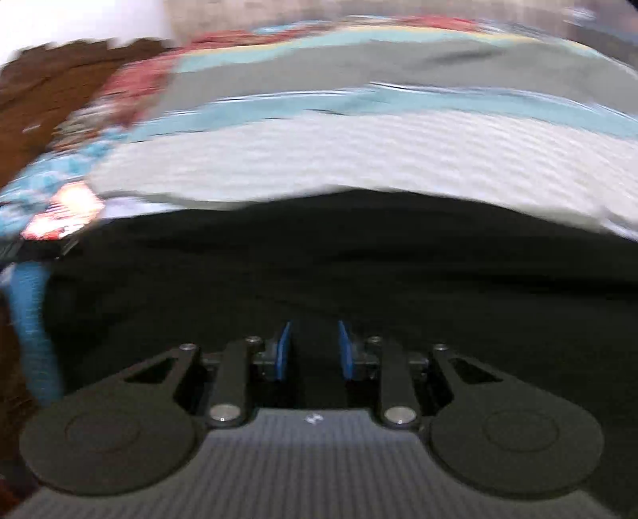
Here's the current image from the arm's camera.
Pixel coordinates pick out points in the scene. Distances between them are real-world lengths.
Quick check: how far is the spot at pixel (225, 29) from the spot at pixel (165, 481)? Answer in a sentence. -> The straight-line distance between the spot at pixel (225, 29) and the spot at pixel (165, 481) is 155.9 centimetres.
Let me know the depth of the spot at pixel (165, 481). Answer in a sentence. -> The distance from the camera to the spot at pixel (165, 481) is 3.6 centimetres.
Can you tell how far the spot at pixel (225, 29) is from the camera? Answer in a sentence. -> The distance between the lens and the spot at pixel (225, 29) is 103.2 centimetres.
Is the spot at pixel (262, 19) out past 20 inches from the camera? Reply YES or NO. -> YES.
